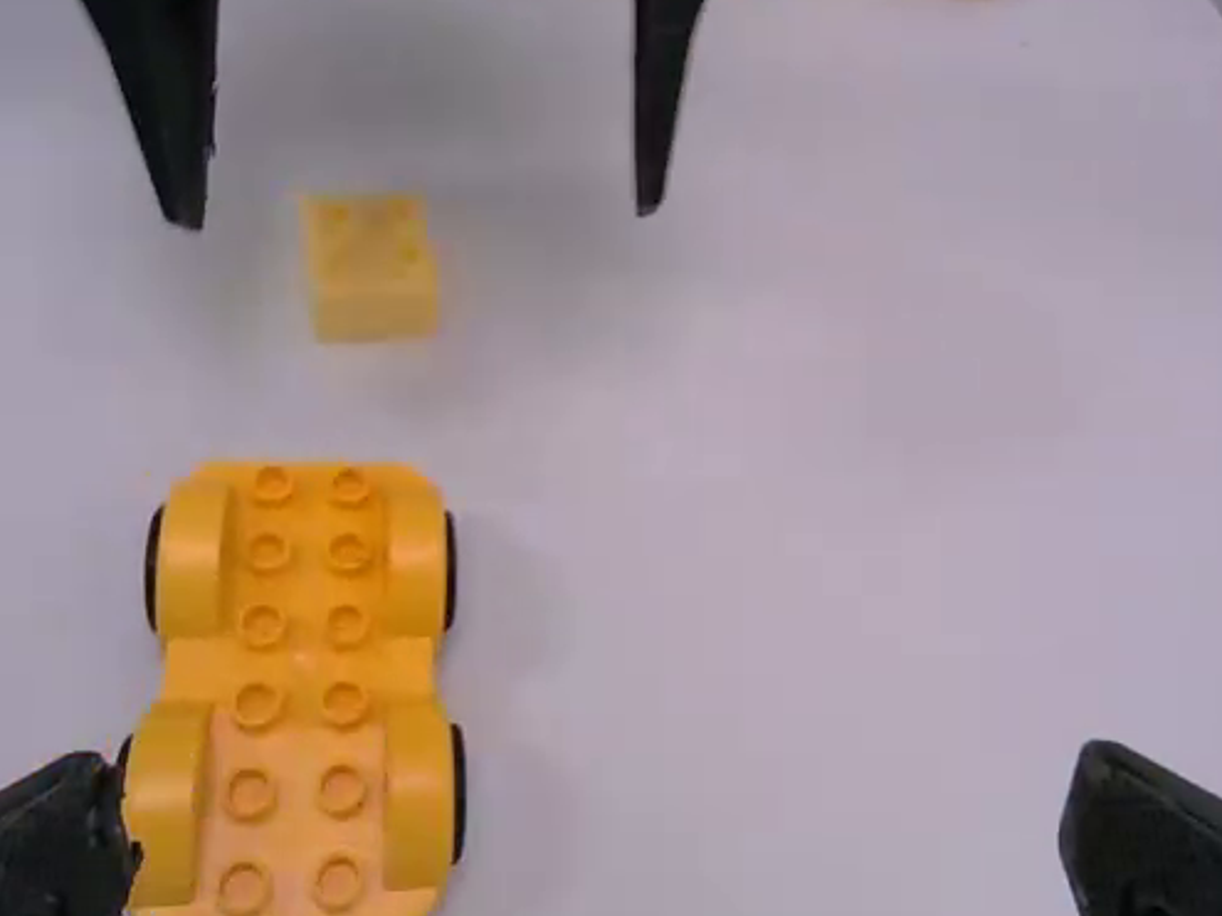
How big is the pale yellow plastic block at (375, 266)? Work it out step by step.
Real span ≈ 3.2 cm
Endpoints: (310, 272), (433, 261)
Span in the image = √((433 − 310)² + (272 − 261)²) = 123 px
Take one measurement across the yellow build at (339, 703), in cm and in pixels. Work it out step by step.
Real span ≈ 5.2 cm
Endpoints: (156, 703), (440, 703)
Span in the image = 440 − 156 = 284 px
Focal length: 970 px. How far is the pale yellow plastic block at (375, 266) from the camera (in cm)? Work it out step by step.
Depth = focal length × real span / span in the image = 970 × 3.2 / 123 = 25.2 cm
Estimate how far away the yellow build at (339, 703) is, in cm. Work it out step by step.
Depth = focal length × real span / span in the image = 970 × 5.2 / 284 = 17.8 cm
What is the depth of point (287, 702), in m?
0.183
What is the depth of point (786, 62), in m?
0.388
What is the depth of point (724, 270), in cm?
31.2
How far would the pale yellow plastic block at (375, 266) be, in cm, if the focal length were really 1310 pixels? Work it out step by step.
Depth = focal length × real span / span in the image = 1310 × 3.2 / 123 = 34.1 cm
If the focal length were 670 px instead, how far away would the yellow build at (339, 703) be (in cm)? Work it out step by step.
Depth = focal length × real span / span in the image = 670 × 5.2 / 284 = 12.3 cm
